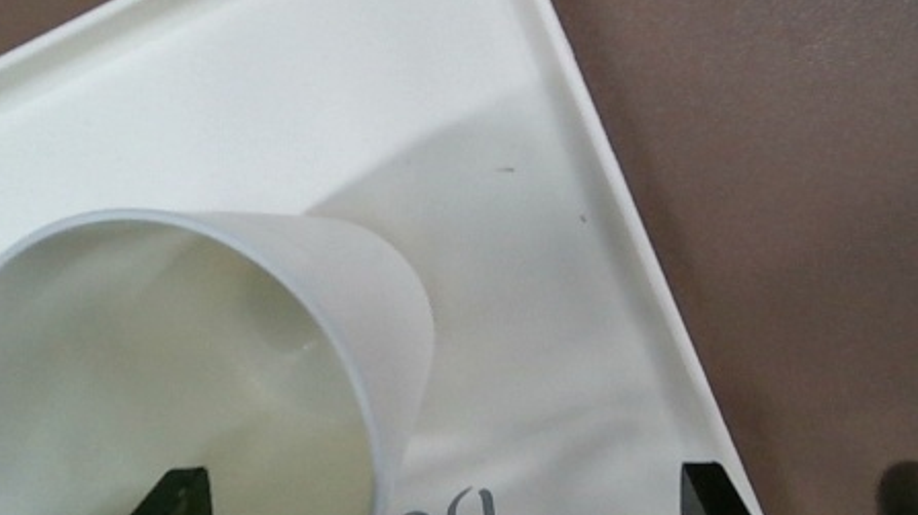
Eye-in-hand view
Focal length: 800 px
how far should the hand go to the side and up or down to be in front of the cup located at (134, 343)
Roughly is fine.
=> The offset is 67 mm left and 25 mm up.
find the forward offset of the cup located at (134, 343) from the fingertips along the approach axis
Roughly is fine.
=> 10 mm.
